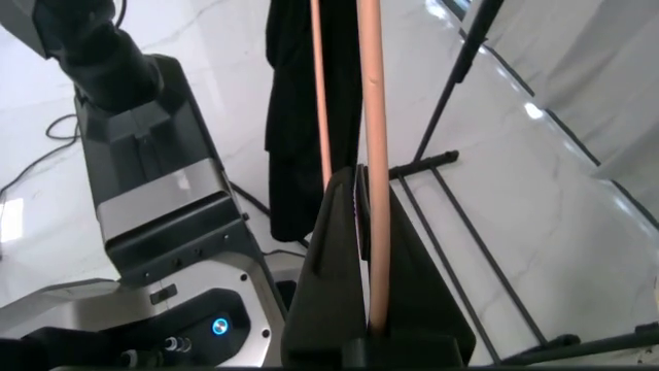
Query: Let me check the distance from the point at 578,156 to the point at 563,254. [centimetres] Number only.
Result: 48
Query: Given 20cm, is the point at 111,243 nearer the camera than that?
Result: no
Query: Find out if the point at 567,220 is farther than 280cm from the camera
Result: no
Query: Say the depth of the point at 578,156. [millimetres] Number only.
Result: 1387
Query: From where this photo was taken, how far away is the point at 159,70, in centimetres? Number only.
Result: 46
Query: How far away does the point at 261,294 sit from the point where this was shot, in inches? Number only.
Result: 14
